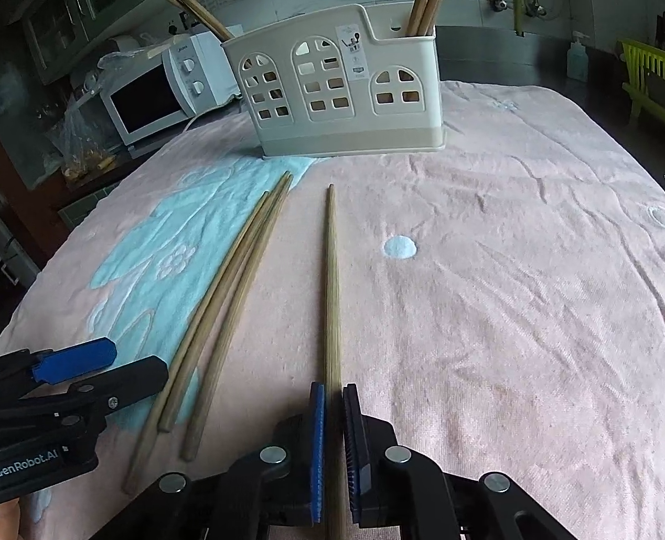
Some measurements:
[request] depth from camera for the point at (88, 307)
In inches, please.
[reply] I'd estimate 9.0 in.
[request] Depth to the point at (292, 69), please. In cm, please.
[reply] 25.0 cm from the camera.
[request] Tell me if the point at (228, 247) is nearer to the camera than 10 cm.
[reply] No.
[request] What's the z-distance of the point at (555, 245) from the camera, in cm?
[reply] Somewhere near 16.0 cm.
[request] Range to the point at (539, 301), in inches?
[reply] 5.4 in, roughly.
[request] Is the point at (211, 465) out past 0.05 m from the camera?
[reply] Yes.
